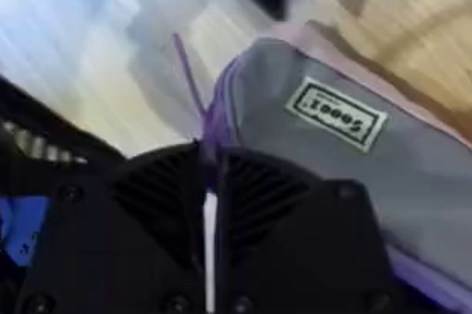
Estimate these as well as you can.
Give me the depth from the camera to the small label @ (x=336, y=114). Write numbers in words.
two hundred forty millimetres
